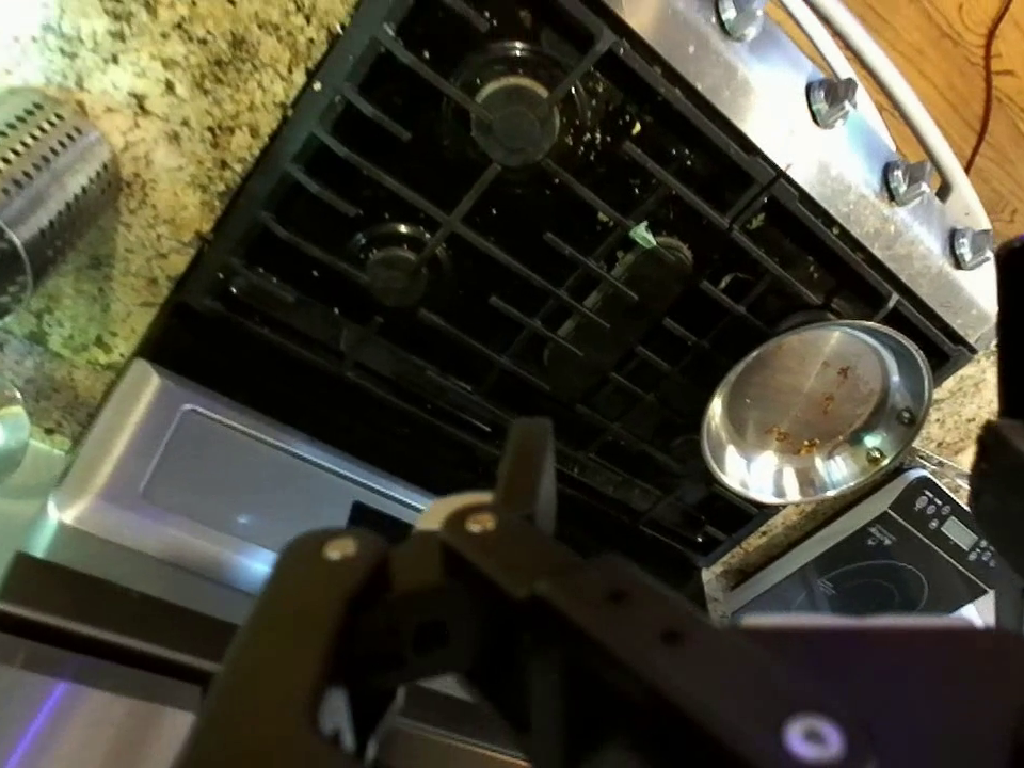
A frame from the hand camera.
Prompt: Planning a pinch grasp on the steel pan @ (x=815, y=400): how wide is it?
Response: around 10.6 in

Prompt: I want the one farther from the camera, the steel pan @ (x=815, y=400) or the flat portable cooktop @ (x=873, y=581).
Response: the flat portable cooktop

